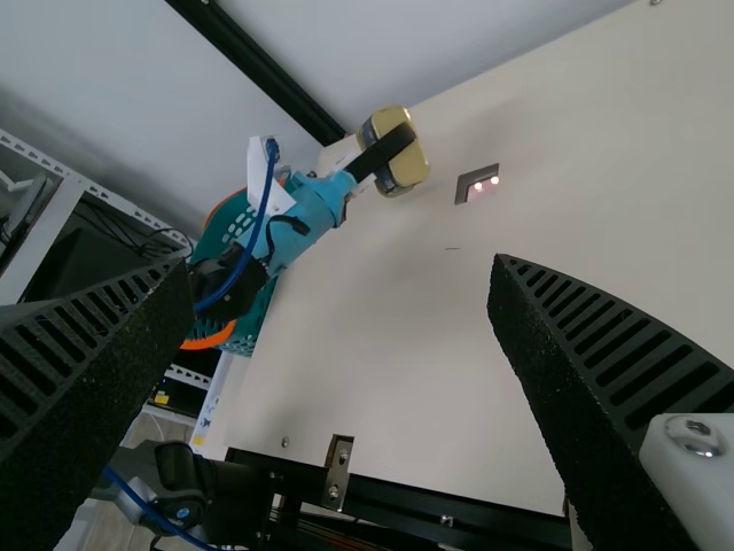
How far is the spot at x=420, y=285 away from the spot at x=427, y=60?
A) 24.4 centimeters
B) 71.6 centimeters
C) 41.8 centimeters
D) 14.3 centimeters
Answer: C
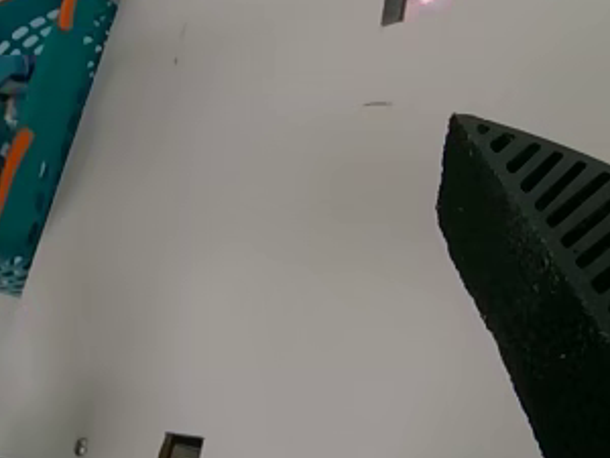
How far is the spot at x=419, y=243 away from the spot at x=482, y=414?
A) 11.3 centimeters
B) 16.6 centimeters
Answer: A
